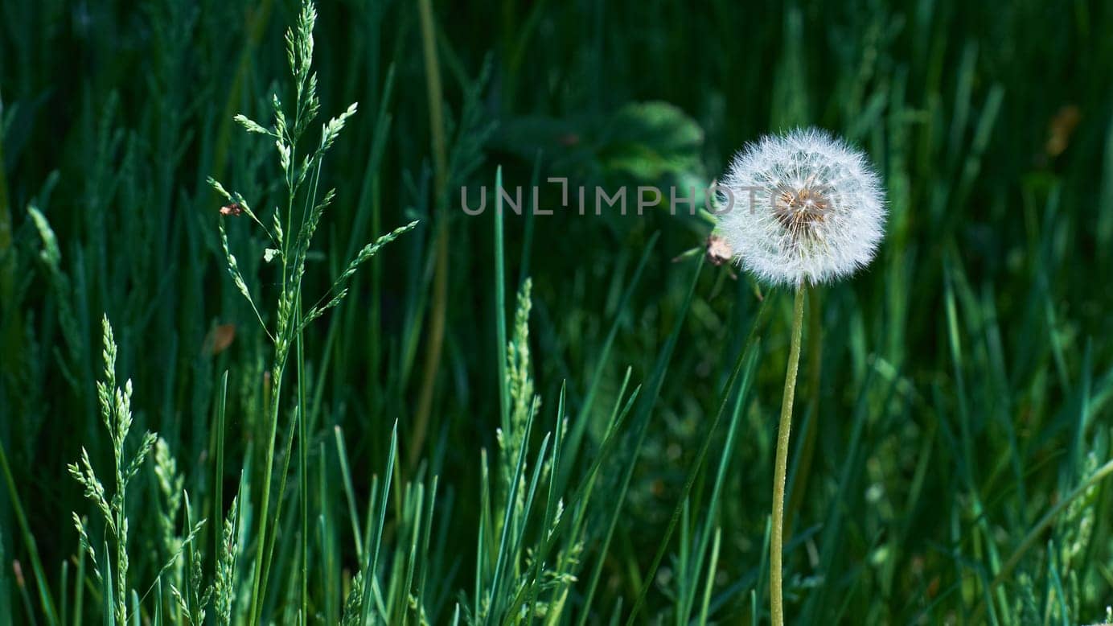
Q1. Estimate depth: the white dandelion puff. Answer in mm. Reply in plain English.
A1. About 508 mm from the camera.

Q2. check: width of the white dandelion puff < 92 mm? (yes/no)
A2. yes

